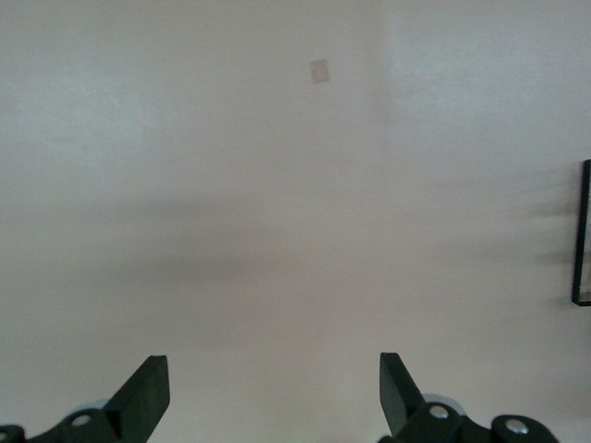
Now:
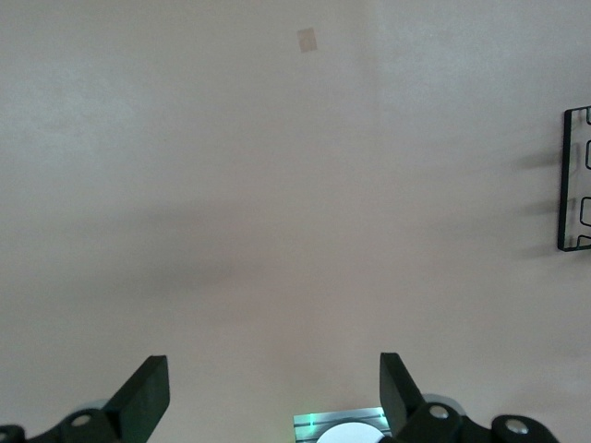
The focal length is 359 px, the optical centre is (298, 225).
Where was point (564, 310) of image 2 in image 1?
[574, 367]
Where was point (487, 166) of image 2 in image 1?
[498, 211]
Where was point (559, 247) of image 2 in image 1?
[573, 301]
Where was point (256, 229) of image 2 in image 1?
[254, 257]
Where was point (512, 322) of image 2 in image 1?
[516, 375]
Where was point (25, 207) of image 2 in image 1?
[26, 217]
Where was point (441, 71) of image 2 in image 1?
[457, 111]
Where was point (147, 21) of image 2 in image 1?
[161, 43]
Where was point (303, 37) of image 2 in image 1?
[316, 68]
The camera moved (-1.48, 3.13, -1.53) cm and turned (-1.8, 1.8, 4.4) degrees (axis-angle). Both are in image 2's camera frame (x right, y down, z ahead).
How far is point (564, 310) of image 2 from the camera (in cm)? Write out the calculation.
Same point in image 1: (574, 367)
Lens distortion: small
Corrected for the turn = (574, 367) rotated by (1.8, -1.8, -4.4) degrees = (563, 331)
Disparity in y = 331 - 310 = 21 px
Pixels from centre = 331 - 225 = 106 px
Depth = (focal length * move down - pixels from centre * move ahead) / disparity = (359 * 3.13 - 106 * (-1.53)) / 21 = (1123.67 - (-162.18)) / 21 = 1285.85 / 21 = 61.2 cm
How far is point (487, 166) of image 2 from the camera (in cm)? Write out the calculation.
Same point in image 1: (498, 211)
Lens distortion: small
Corrected for the turn = (498, 211) rotated by (1.8, -1.8, -4.4) degrees = (482, 185)
Disparity in y = 185 - 166 = 19 px
Pixels from centre = 185 - 225 = -40 px
Depth = (focal length * move down - pixels from centre * move ahead) / disparity = (359 * 3.13 - (-40) * (-1.53)) / 19 = (1123.67 - 61.2) / 19 = 1062.47 / 19 = 55.9 cm
